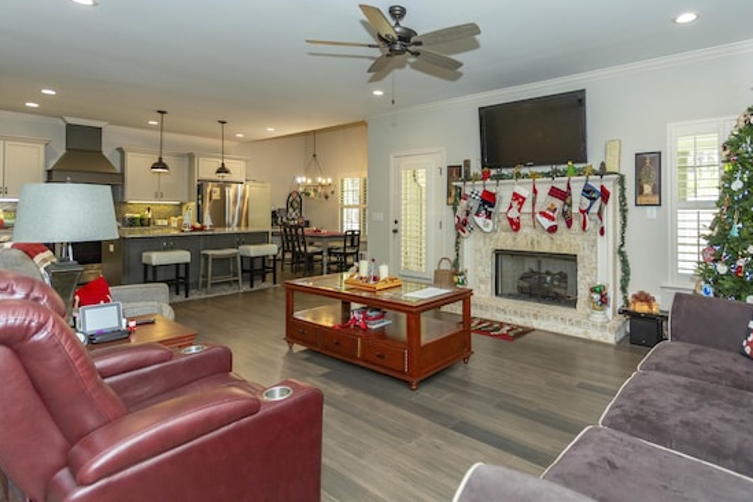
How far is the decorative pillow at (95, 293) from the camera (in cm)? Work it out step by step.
Endpoints: (74, 295), (110, 289)
Physical span ~ 23.3 cm
Apparent span = sqrt((110 - 74)**2 + (295 - 289)**2) = 36 px
Focal length ~ 430 px
Depth = focal length * physical span / apparent span = 430 * 23.3 / 36 = 278.3 cm
